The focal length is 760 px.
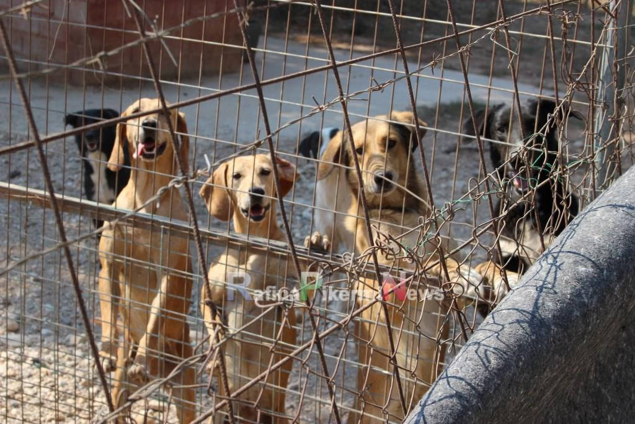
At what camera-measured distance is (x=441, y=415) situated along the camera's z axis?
151 cm

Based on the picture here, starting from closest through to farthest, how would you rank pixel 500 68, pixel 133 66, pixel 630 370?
pixel 630 370
pixel 133 66
pixel 500 68

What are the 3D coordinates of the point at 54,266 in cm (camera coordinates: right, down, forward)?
(-177, 37, 510)

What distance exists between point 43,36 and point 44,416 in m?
5.85

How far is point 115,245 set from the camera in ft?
13.0

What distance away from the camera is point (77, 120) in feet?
15.8

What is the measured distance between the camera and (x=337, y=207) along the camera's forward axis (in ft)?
13.3

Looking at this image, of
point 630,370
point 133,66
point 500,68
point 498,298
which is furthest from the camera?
point 500,68

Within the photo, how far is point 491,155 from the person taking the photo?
168 inches

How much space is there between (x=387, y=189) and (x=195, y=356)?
7.96ft

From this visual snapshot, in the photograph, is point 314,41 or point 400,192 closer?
point 400,192

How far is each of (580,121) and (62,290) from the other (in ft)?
19.3

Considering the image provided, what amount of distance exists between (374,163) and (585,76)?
3.74ft

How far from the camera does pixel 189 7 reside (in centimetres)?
869

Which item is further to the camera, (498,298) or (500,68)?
(500,68)

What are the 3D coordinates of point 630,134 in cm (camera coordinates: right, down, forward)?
(127, -31, 308)

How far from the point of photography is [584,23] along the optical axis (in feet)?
43.2

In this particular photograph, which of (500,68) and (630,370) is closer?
(630,370)

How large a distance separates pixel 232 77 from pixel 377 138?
665 cm

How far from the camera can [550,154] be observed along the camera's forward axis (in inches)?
153

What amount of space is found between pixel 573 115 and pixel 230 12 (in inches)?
113

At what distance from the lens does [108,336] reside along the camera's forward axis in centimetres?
396

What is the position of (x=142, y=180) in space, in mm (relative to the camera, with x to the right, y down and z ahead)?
(-939, -167, 4078)
